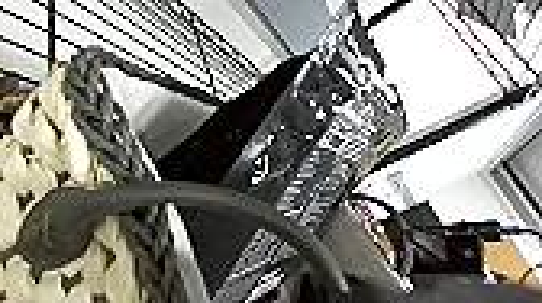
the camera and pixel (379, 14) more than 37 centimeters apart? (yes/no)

yes

